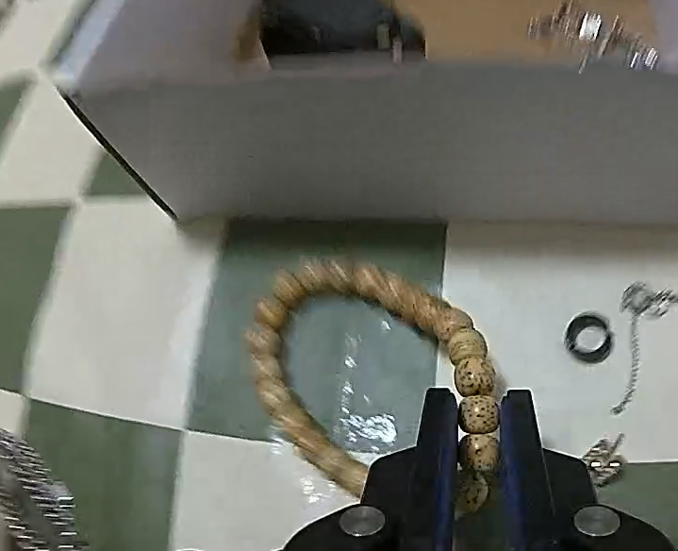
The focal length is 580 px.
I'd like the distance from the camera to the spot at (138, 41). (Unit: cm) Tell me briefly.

The camera is separated from the spot at (138, 41) by 16.3 cm.

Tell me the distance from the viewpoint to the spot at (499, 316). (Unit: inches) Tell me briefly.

From the viewpoint of this photo, the spot at (499, 316) is 6.1 in away.

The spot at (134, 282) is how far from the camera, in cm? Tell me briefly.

The range from the camera to the spot at (134, 282) is 19.3 cm.

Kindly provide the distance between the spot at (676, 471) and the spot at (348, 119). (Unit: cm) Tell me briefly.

Taking depth into account, the spot at (676, 471) and the spot at (348, 119) are 12.1 cm apart.

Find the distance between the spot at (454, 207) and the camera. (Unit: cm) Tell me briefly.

The spot at (454, 207) has a depth from the camera of 16.2 cm.

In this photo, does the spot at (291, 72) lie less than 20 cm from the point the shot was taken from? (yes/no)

Yes.

